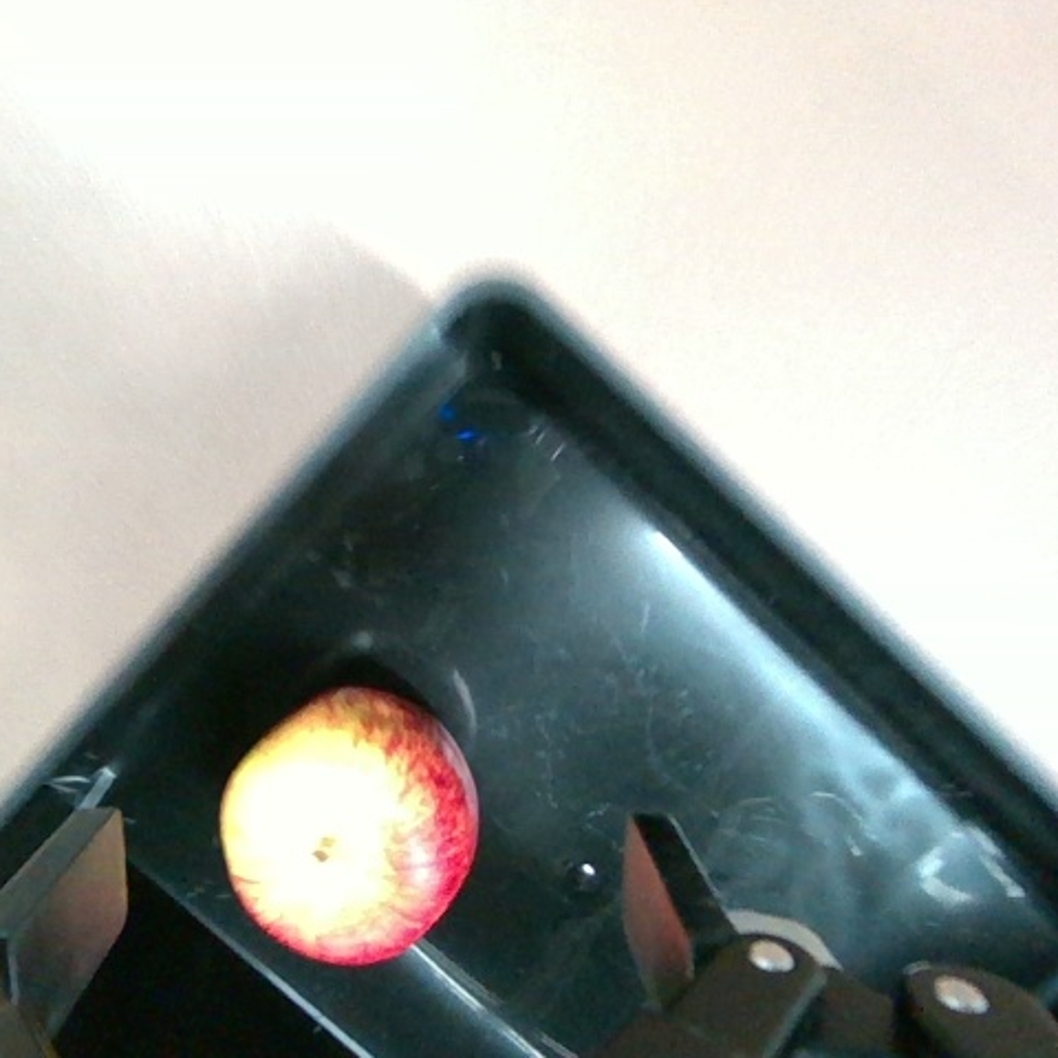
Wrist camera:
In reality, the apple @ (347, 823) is 0.074 metres wide.
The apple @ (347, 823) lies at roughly 0.224 metres from the camera.
